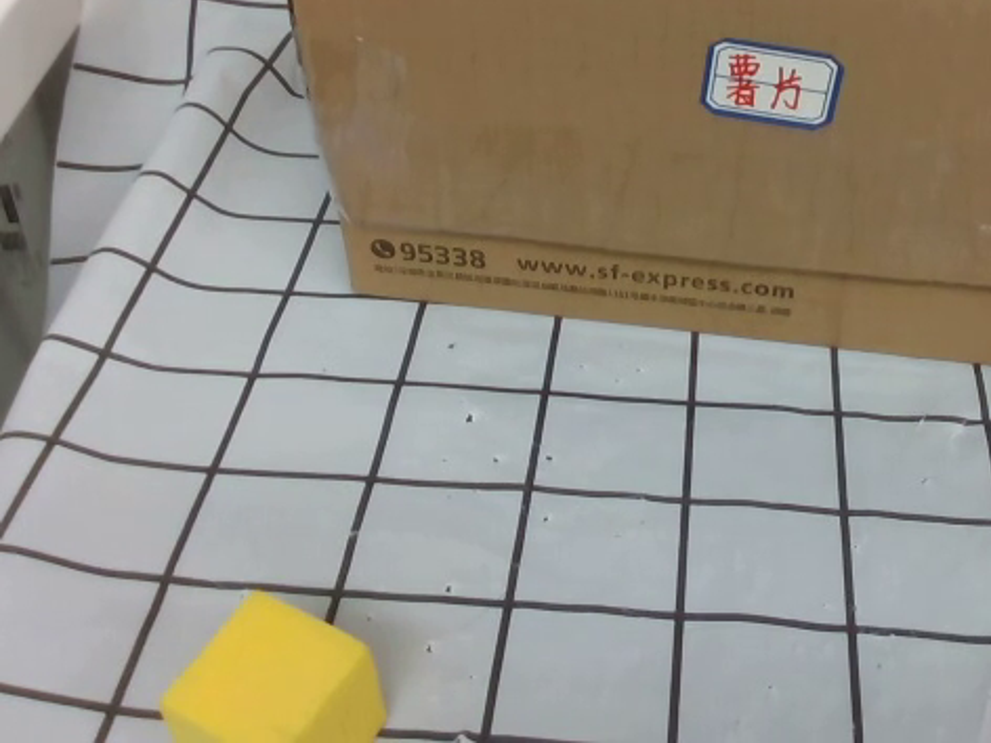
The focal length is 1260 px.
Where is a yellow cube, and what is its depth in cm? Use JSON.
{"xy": [273, 681], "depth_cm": 27.9}
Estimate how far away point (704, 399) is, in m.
0.394
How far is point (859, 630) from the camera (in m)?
0.334
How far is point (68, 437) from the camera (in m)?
0.371
